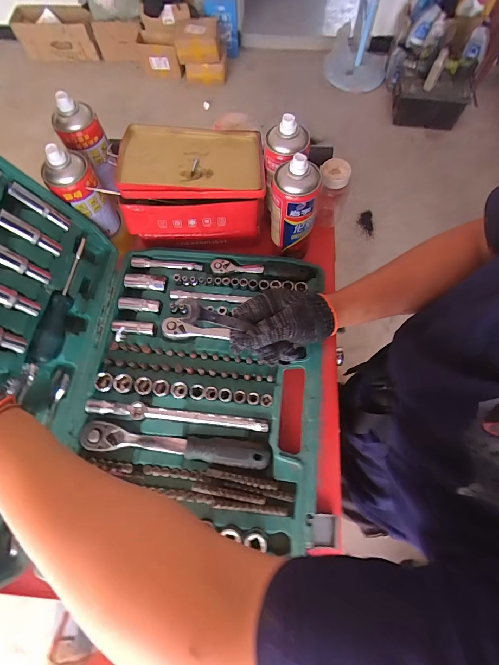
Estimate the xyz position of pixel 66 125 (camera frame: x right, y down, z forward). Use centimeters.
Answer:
(-26.5, -30.0, 46.4)

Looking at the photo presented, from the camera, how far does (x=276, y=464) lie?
0.409m

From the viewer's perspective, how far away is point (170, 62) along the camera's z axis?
215.4cm

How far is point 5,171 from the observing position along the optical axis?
38.9 centimetres

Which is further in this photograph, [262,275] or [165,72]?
[165,72]

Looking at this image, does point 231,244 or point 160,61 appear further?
point 160,61

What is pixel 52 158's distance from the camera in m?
0.416

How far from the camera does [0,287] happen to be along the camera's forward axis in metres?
0.377

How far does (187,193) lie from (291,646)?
1.531ft

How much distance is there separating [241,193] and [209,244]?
133mm

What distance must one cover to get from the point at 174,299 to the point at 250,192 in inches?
7.60

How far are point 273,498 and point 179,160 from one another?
1.609 ft

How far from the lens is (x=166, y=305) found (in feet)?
1.619

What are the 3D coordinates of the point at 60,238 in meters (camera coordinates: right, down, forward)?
(-0.263, -0.130, 0.447)

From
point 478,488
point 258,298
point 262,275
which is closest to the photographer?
point 478,488

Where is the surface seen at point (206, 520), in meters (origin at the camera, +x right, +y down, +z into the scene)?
(-0.054, 0.235, 0.401)

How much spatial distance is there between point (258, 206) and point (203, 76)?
2.191 metres

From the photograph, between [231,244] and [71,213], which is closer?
[71,213]

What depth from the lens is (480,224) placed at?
419mm

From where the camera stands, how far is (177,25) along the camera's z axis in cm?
210.4

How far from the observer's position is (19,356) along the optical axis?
393 mm

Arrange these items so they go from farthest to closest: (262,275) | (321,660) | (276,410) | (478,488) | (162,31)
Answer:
(162,31)
(262,275)
(276,410)
(478,488)
(321,660)

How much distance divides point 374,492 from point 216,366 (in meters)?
0.300
